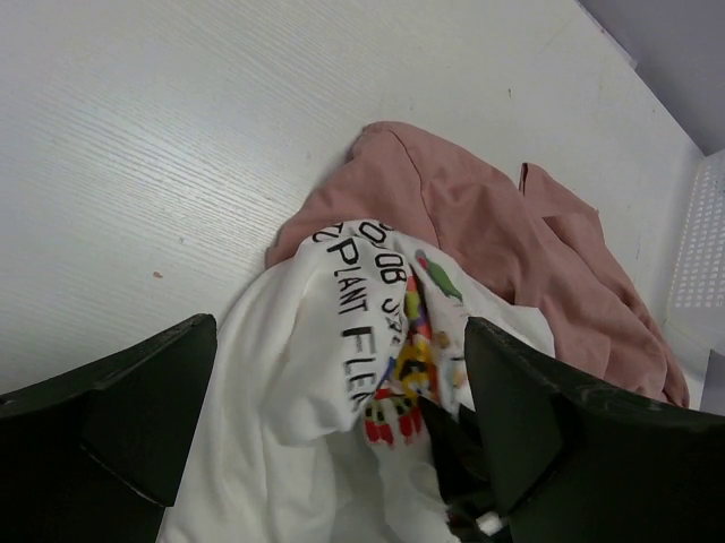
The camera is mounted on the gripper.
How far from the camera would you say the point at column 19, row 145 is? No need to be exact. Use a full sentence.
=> From the viewpoint of this photo, the point at column 19, row 145 is 27 centimetres away.
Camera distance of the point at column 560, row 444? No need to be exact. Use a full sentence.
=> The distance between the lens and the point at column 560, row 444 is 8 centimetres.
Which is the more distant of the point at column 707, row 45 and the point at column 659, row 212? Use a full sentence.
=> Of the point at column 707, row 45 and the point at column 659, row 212, the one farther from the camera is the point at column 659, row 212.
